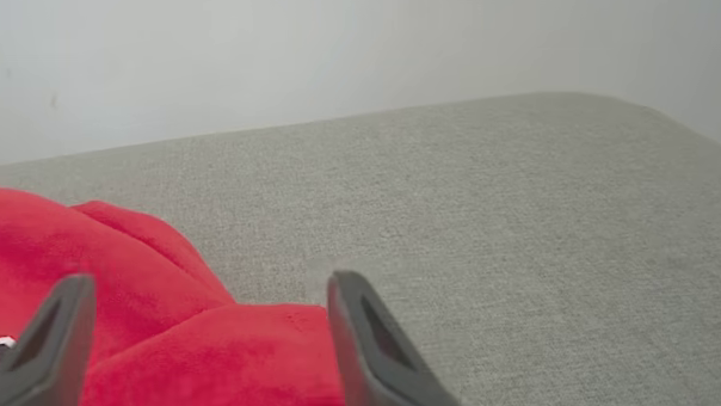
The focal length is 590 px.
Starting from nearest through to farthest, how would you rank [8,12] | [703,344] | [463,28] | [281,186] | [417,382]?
1. [417,382]
2. [703,344]
3. [281,186]
4. [8,12]
5. [463,28]

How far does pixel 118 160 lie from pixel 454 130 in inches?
9.22

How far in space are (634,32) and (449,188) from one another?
40.8cm

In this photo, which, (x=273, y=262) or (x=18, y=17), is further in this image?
(x=18, y=17)

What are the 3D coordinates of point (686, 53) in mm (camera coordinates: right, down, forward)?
(321, -146, 681)

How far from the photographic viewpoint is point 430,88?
63.3cm

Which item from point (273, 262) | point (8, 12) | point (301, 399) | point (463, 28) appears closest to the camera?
point (301, 399)

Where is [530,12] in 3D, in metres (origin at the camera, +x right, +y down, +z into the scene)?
(0.157, -0.178, 0.626)

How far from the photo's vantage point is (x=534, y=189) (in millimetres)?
348

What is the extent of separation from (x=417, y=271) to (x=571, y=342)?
0.068 metres

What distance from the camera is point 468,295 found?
0.260m

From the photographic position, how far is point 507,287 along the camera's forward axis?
0.267 m

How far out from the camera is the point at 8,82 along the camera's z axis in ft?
1.729

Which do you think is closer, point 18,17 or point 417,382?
point 417,382

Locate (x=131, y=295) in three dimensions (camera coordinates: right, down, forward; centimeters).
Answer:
(-8.2, 3.3, 20.1)

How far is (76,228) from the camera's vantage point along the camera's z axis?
0.218 metres

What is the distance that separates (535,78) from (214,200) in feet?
1.405

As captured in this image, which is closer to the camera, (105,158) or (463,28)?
(105,158)

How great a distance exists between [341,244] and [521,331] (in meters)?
0.091

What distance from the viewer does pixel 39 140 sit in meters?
0.555

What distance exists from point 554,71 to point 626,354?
471 mm

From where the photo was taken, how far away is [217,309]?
19.7cm

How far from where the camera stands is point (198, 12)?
548mm
